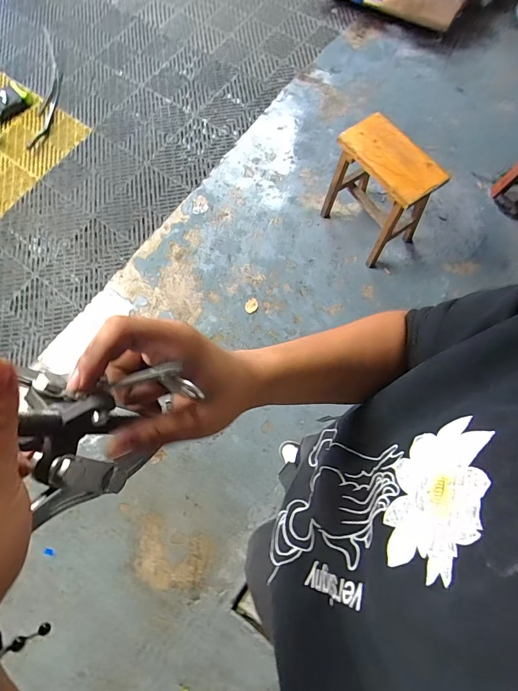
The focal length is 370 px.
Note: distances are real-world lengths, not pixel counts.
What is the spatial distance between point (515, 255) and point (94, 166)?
7.307 ft

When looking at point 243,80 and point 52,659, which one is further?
point 243,80

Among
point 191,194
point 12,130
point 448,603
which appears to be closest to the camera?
point 448,603

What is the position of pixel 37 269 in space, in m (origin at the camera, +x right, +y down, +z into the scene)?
(-1.123, -0.384, 1.896)

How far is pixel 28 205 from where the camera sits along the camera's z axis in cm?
206.0

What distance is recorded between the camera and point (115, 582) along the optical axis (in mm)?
1404

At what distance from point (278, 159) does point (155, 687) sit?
239.7 centimetres

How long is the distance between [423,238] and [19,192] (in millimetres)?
2186

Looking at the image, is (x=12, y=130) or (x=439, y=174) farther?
(x=12, y=130)

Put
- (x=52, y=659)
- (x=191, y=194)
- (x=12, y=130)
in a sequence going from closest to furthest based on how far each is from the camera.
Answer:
(x=52, y=659) < (x=191, y=194) < (x=12, y=130)

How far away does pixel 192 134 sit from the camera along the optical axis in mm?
2196

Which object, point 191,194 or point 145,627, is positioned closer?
point 145,627

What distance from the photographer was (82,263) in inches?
74.52

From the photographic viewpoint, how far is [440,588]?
0.694 ft

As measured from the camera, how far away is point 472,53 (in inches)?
84.49

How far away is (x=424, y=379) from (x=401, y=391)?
3.0 centimetres

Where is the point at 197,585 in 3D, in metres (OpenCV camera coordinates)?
(-0.225, 0.884, 1.381)

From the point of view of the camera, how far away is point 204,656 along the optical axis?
4.280 feet

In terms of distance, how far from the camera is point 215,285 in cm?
179.1

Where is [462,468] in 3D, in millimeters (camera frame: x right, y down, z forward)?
(129, 78, 237)

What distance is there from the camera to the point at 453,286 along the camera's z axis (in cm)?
173.4

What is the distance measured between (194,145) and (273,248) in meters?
0.870

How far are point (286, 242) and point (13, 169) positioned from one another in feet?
5.393
